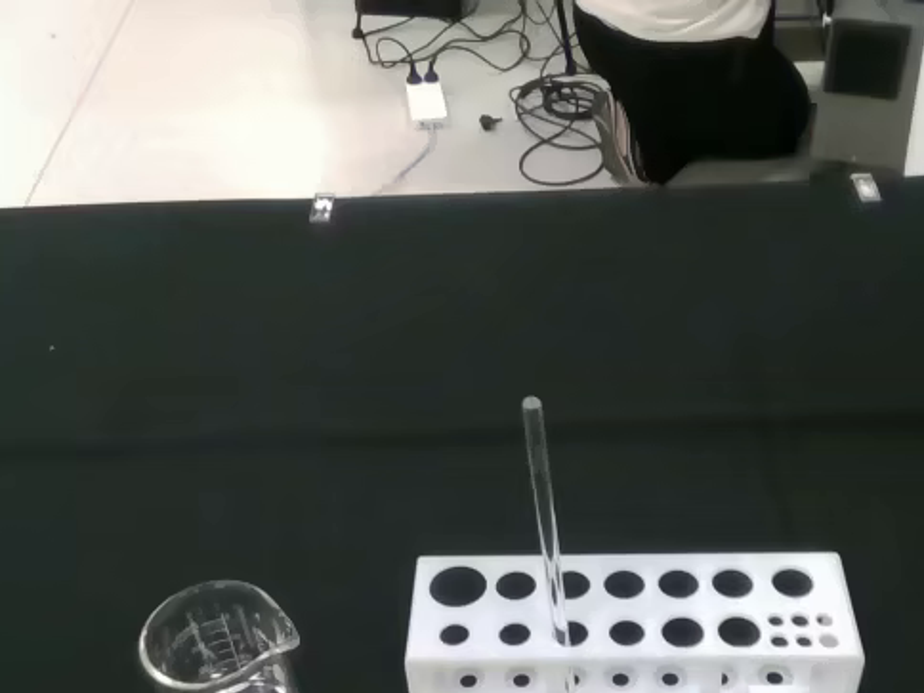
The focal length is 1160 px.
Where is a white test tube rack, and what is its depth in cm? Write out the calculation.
Location: (634, 682)
Endpoints: (403, 662), (863, 657)
Apparent size = sqrt((863 - 403)^2 + (662 - 657)^2) = 460 px
True size ≈ 22.7 cm
Distance from the camera = focal length * true size / apparent size = 1160 * 22.7 / 460 = 57.2 cm
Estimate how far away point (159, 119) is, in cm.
273.7
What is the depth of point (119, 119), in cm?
273.6
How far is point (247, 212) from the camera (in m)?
1.05
